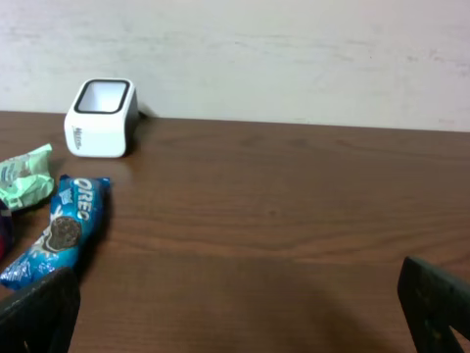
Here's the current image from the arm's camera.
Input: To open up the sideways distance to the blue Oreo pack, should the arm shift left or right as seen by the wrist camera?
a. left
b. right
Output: b
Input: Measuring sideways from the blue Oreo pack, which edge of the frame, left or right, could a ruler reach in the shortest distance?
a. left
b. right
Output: a
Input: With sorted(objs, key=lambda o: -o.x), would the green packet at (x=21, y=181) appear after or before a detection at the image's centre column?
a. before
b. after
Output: b
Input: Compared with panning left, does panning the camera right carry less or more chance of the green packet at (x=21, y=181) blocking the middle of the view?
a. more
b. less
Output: b
